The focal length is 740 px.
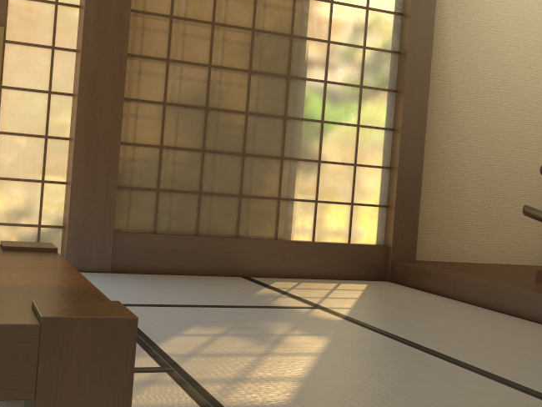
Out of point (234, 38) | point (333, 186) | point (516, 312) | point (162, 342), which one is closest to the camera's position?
point (162, 342)

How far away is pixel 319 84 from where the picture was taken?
4.61 meters

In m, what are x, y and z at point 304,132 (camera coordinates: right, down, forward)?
(0.21, -0.44, 4.59)

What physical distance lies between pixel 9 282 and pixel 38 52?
3040 millimetres

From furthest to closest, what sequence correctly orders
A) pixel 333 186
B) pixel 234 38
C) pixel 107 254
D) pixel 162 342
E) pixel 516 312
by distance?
pixel 333 186 → pixel 234 38 → pixel 107 254 → pixel 516 312 → pixel 162 342

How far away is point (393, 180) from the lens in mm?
4797

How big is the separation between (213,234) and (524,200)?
7.55 feet

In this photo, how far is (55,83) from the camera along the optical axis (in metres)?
4.08

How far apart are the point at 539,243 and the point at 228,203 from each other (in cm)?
236

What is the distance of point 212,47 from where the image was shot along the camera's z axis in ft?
14.1

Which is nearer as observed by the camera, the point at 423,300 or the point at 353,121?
the point at 423,300

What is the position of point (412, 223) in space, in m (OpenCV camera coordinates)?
(0.91, 0.13, 4.82)

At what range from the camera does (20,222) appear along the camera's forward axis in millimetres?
4048

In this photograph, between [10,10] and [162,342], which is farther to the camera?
[10,10]

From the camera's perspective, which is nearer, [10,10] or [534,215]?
[10,10]

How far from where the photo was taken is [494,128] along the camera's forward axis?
5.13 metres

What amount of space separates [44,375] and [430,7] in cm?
431

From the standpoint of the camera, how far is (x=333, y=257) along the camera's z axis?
466 cm

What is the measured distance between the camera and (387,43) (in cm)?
479

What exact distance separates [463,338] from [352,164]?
192 centimetres

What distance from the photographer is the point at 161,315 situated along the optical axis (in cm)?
291

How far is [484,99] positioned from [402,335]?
2647mm

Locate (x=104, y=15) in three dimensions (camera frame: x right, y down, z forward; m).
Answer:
(-0.91, -1.02, 3.97)
